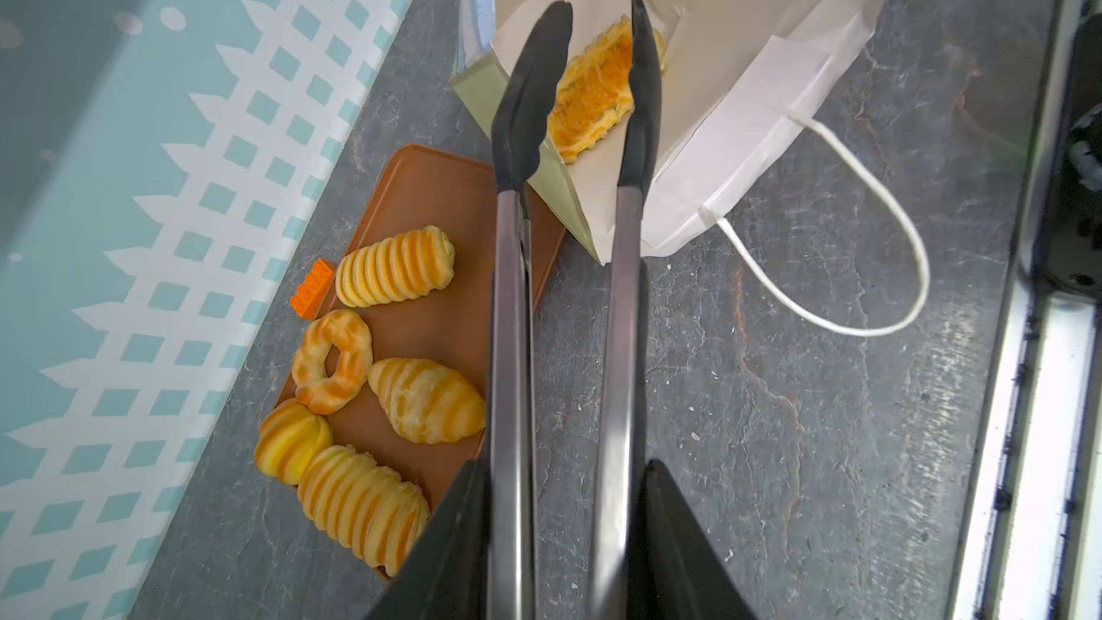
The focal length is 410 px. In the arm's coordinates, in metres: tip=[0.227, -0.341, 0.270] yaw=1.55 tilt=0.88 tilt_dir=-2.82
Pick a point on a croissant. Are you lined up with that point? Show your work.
Croissant: pixel (435, 407)
Where the gripper would land if lowered vertically: (559, 489)
Error right in the image ≈ -0.204 m
Error up in the image ≈ 0.021 m
Image right, in the arm's axes = (cos(yaw), sin(yaw)) = (cos(1.55), sin(1.55)) = (0.021, 1.000)
Image up, in the arm's axes = (-sin(yaw), cos(yaw)) = (-1.000, 0.021)
Move = error right * image right + error up * image up = -0.204 * (0.021, 1.000) + 0.021 * (-1.000, 0.021) = (-0.025, -0.204) m
New position = tip + move = (0.227, -0.341) + (-0.025, -0.204) = (0.202, -0.545) m
Length of the move = sqrt((-0.025)^2 + (-0.204)^2) = 0.206 m
Lined up (within 0.02 m)? 0.206 >= 0.02, so no
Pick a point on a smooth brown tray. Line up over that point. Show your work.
Smooth brown tray: pixel (435, 187)
Where the gripper would land if lowered vertically: (559, 489)
Error right in the image ≈ -0.257 m
Error up in the image ≈ 0.254 m
Image right, in the arm's axes = (cos(yaw), sin(yaw)) = (cos(1.55), sin(1.55)) = (0.021, 1.000)
Image up, in the arm's axes = (-sin(yaw), cos(yaw)) = (-1.000, 0.021)
Move = error right * image right + error up * image up = -0.257 * (0.021, 1.000) + 0.254 * (-1.000, 0.021) = (-0.259, -0.252) m
New position = tip + move = (0.227, -0.341) + (-0.259, -0.252) = (-0.032, -0.593) m
Length of the move = sqrt((-0.259)^2 + (-0.252)^2) = 0.361 m
Already lined up (within 0.02 m)? 0.361 >= 0.02, so no
